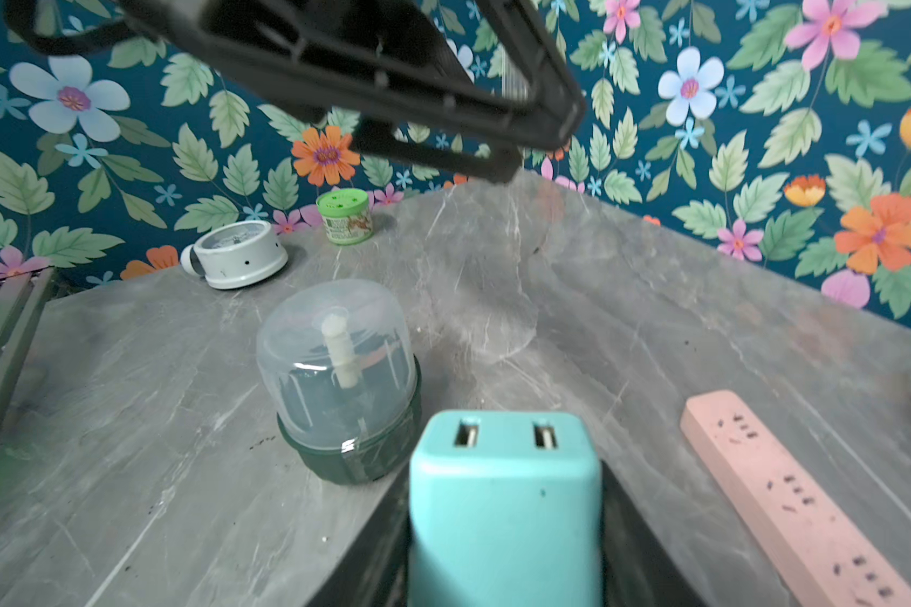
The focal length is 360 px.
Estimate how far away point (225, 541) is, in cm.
22.1
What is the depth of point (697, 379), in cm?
32.1
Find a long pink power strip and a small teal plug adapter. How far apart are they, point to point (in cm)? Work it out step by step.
Long pink power strip: pixel (835, 570), depth ≈ 19.3 cm
Small teal plug adapter: pixel (504, 470), depth ≈ 7.0 cm
Offset in the image plane ≈ 21.2 cm
Depth offset = 19.3 - 7.0 = 12.3 cm
Total distance = √(offset in the image plane² + depth offset²) = √(21.2² + 12.3²) = 24.5 cm
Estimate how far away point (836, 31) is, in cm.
36.2
